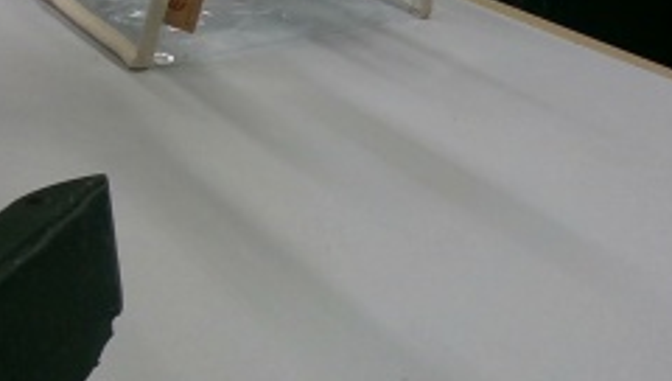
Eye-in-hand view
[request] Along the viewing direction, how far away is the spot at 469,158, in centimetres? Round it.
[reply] 31
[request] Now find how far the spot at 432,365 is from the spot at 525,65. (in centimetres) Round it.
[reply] 30
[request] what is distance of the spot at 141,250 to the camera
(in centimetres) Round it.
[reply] 22
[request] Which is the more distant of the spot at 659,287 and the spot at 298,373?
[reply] spot at 659,287
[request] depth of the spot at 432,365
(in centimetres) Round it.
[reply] 19
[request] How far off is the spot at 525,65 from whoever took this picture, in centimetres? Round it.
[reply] 43
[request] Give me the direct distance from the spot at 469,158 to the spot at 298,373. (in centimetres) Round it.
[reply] 16
